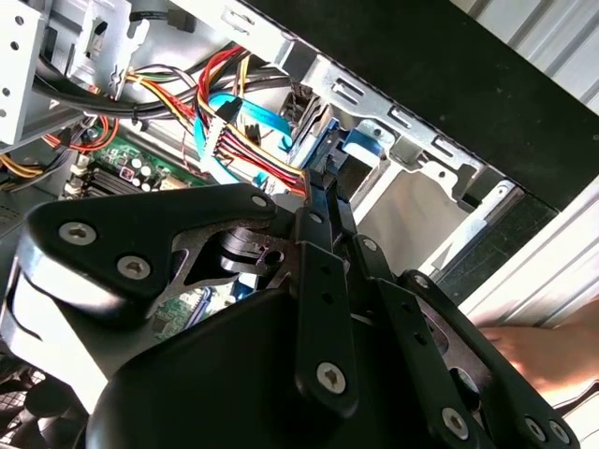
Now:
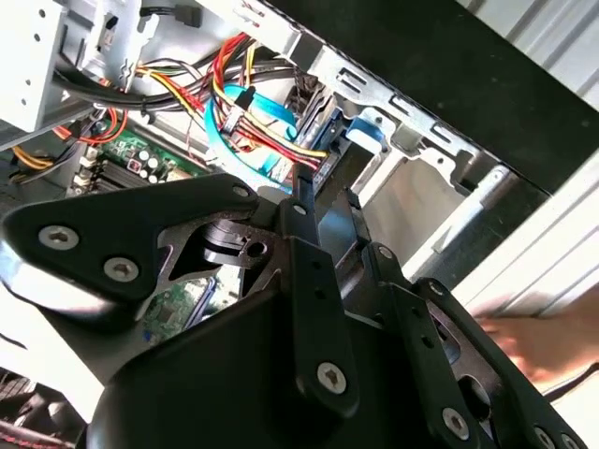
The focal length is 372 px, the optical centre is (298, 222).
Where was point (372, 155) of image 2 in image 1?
[370, 168]
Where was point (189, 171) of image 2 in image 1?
[183, 179]
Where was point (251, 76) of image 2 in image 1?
[245, 85]
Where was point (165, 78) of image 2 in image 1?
[155, 86]
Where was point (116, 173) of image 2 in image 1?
[108, 181]
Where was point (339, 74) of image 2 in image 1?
[334, 84]
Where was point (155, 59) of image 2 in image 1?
[147, 65]
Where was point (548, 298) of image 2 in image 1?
[551, 308]
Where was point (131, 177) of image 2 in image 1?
[123, 185]
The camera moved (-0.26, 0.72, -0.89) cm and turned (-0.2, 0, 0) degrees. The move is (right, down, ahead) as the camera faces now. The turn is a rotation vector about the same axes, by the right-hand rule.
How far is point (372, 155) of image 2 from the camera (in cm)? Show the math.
In image 1: (370, 168)
Lens distortion: small
Corrected for the turn = (370, 168) rotated by (0.2, 0, 0) degrees = (370, 167)
Shift in y = 167 - 155 = 12 px
Pixels from centre = 167 - 222 = -55 px
Depth = (focal length × move down - pixels from centre × move ahead) / shift = (372 × 0.72 - (-55) × (-0.89)) / 12 = (267.84 - 48.95) / 12 = 218.89 / 12 = 18.2 cm
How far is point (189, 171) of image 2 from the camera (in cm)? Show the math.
In image 1: (183, 179)
Lens distortion: small
Corrected for the turn = (183, 179) rotated by (0.2, 0, 0) degrees = (183, 178)
Shift in y = 178 - 171 = 7 px, too small to triangulate
Estimated depth ≈ 34.0 cm
